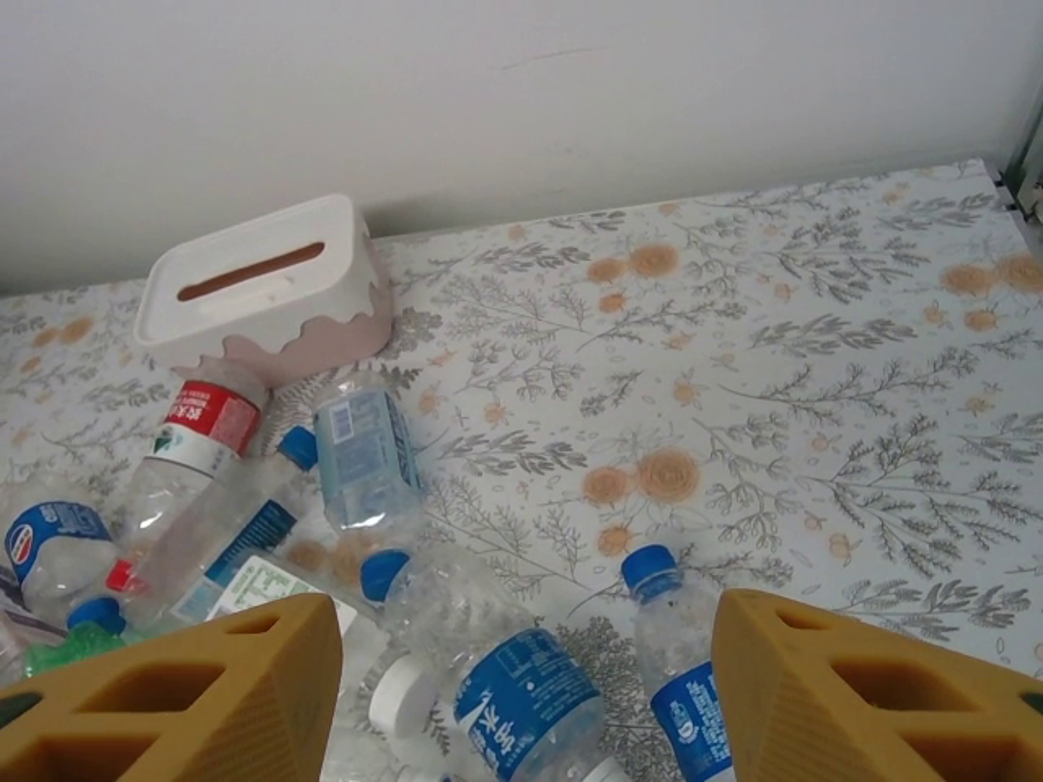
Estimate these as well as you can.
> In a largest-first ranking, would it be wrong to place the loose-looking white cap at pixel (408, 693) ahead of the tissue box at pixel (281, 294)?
yes
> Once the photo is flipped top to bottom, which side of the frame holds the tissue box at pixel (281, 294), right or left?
left
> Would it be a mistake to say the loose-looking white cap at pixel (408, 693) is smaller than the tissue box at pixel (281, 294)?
no
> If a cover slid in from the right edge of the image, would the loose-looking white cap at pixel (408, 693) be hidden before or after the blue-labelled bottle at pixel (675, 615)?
after
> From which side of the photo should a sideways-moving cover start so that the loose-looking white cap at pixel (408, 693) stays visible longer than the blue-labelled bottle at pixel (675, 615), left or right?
right
